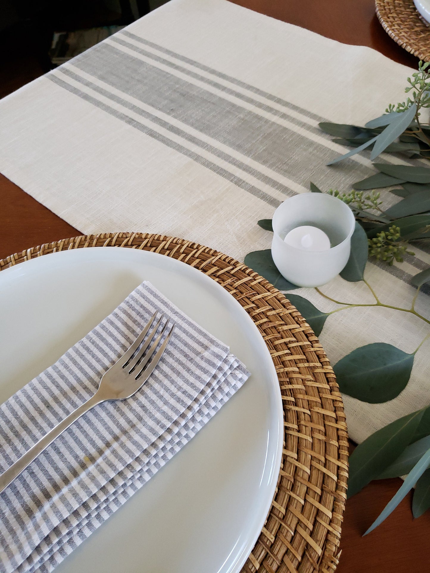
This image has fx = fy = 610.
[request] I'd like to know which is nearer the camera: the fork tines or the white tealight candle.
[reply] fork tines
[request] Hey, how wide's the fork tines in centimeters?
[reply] 2.3
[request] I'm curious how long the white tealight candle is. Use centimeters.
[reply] 3.7
